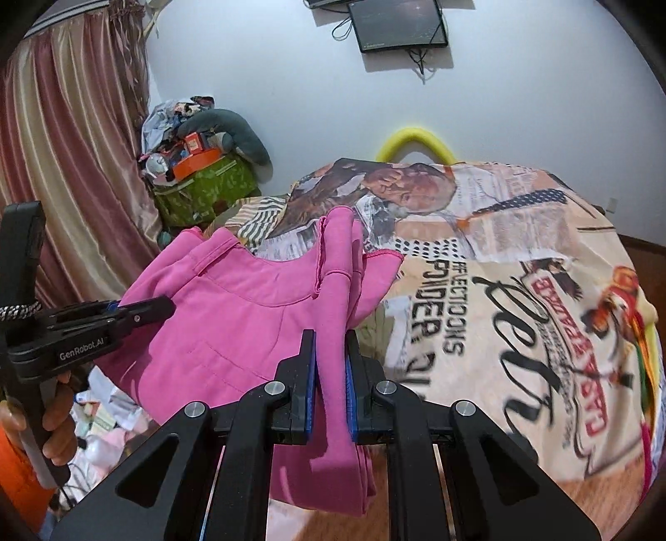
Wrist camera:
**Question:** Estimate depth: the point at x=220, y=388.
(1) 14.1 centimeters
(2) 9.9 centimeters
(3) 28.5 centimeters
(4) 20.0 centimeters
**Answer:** 1

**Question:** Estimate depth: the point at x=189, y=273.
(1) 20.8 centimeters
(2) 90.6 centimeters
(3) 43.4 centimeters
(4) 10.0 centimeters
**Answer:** 1

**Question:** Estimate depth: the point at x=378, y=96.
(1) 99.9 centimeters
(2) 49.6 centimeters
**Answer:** 1

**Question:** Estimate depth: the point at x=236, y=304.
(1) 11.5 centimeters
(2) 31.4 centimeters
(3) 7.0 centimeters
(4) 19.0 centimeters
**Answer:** 4

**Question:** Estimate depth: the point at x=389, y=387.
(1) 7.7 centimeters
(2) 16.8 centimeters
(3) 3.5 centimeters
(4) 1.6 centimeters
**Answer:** 1

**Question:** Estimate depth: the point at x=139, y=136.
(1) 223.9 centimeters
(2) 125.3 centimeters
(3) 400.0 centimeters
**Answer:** 2

